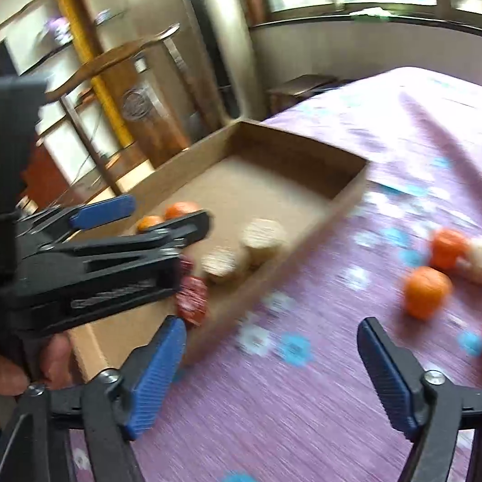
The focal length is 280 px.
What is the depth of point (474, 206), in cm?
22.6
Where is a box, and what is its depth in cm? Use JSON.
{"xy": [250, 170], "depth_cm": 33.0}
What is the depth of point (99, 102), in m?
1.489
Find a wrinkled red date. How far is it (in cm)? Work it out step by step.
Position in the image: (192, 299)
Edges: (175, 301), (207, 301)
Size in the image = 207 − 175 = 32 px
Physical size ≈ 2.4 cm
Depth = focal length × physical size ÷ size in the image = 280 × 2.4 ÷ 32 = 21.0 cm
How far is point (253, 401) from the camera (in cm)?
16.4
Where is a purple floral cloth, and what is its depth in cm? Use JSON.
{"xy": [275, 429], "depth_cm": 14.8}
